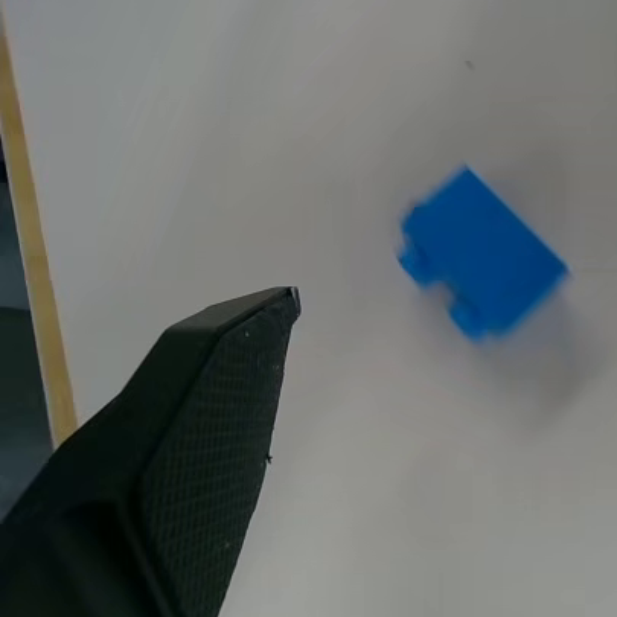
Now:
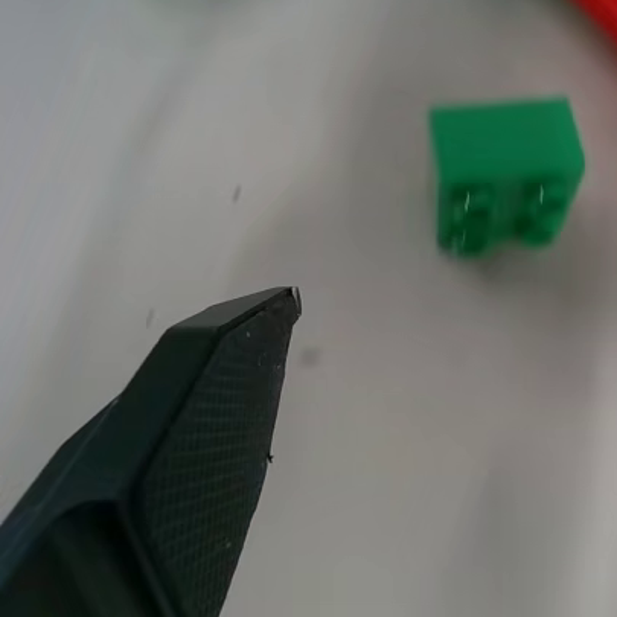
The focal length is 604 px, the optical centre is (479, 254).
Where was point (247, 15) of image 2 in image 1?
out of view
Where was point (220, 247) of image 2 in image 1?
[537, 14]
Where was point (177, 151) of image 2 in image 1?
out of view
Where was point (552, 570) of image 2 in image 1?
out of view
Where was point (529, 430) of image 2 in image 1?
out of view
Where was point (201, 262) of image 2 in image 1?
[520, 23]
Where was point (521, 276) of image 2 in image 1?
out of view
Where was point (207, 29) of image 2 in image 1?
out of view
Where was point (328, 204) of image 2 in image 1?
out of view
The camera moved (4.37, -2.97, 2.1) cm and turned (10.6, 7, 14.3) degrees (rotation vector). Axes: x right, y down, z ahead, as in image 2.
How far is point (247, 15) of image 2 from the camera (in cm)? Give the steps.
In image 1: out of view, so can't triangulate
Depth ≈ 16.7 cm
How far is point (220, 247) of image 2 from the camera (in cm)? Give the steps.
In image 1: (537, 14)
Lens distortion: small
Corrected for the turn = (537, 14) rotated by (-10.6, -7, -14.3) degrees = (418, 137)
Shift in x = 418 − 220 = 198 px
Pixels from centre = 418 − 479 = -61 px
Depth = (focal length × move right − pixels from centre × move ahead) ÷ shift = (604 × 4.37 − (-61) × 2.1) ÷ 198 = (2639.48 − (-128.1)) ÷ 198 = 2767.58 ÷ 198 = 14.0 cm
